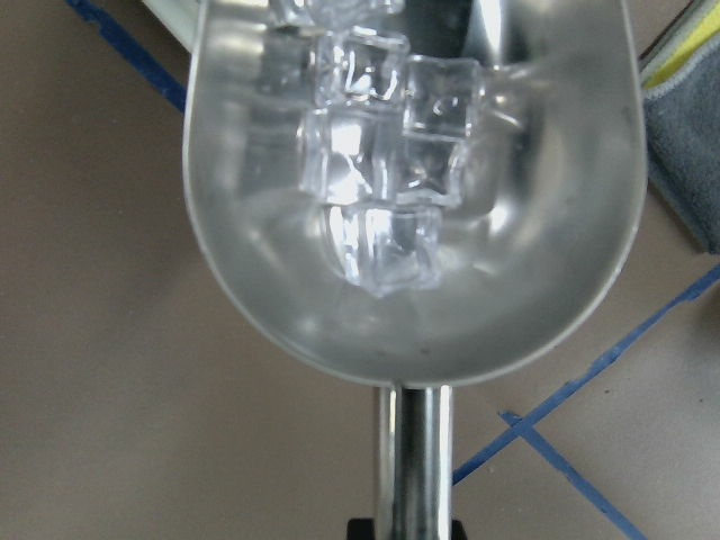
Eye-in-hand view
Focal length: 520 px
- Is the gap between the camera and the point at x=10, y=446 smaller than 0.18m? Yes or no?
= no
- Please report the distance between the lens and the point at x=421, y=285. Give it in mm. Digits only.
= 119
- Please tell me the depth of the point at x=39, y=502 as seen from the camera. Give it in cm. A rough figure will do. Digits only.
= 32
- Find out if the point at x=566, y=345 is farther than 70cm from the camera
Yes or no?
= no
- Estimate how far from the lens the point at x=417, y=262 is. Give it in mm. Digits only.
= 122
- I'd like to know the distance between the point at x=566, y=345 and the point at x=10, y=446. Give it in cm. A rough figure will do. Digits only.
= 34
